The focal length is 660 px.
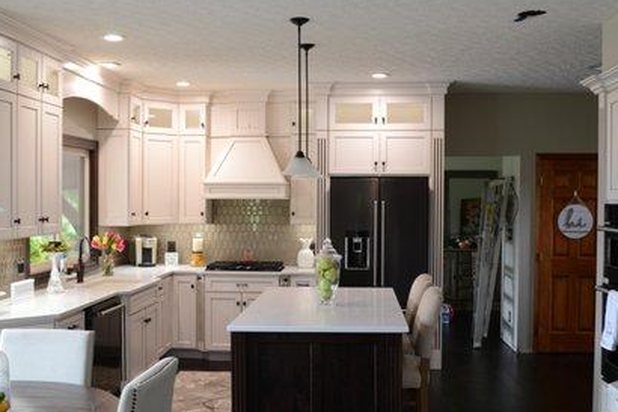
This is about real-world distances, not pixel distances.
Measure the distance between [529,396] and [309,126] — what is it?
3.17 meters

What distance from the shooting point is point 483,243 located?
7961 millimetres

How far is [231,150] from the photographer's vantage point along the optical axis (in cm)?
663

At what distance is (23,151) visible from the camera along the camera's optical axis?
4347 millimetres

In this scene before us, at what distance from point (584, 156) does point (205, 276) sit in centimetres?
411

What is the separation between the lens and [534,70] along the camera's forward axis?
571cm

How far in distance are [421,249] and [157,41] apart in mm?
2972

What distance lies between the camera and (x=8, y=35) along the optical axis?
4.17 m

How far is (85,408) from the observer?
8.67ft

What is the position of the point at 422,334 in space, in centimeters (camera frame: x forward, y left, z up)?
(389, -67, -76)

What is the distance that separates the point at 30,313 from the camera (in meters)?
4.10

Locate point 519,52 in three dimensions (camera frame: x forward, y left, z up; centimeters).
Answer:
(505, -159, 116)

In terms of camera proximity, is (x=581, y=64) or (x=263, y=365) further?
(x=581, y=64)

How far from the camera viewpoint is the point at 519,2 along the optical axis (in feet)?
12.5

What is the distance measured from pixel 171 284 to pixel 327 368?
318 centimetres

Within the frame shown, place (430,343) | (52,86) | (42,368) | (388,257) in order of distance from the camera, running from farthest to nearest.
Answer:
(388,257) → (52,86) → (430,343) → (42,368)

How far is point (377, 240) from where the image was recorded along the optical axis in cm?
612

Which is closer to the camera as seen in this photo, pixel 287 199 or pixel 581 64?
pixel 581 64

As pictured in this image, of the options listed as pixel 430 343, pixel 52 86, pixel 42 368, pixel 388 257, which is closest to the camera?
pixel 42 368

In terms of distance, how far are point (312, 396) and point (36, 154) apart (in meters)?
2.51

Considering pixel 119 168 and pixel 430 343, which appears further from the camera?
pixel 119 168

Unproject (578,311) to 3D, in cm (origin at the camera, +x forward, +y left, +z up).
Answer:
(695, -282, -111)

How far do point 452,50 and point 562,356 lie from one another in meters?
3.63
